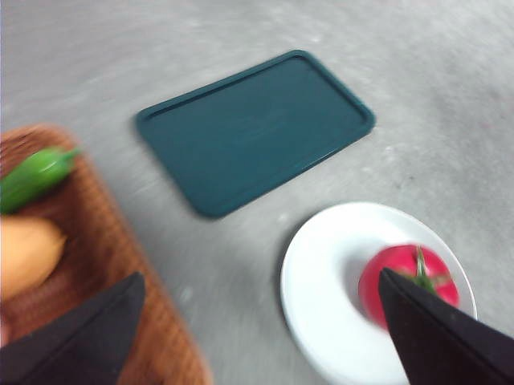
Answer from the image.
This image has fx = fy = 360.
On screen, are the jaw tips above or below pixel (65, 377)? Above
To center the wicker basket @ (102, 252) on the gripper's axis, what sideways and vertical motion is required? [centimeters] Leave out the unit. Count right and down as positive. (-13.8, 8.6)
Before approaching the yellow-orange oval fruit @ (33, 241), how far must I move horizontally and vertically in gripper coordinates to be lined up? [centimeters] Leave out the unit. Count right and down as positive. (-17.7, 6.2)
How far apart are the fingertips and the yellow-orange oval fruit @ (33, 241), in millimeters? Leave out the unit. 237
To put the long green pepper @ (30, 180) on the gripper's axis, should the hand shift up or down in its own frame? down
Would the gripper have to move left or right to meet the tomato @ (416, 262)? right
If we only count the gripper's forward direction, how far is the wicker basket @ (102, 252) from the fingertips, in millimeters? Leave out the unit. 169
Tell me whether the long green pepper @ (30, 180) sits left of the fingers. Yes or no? Yes
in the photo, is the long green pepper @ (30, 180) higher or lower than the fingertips Higher
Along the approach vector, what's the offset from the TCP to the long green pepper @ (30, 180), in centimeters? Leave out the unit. 17.9
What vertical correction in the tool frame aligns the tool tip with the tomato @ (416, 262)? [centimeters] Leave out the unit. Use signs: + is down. 9.5
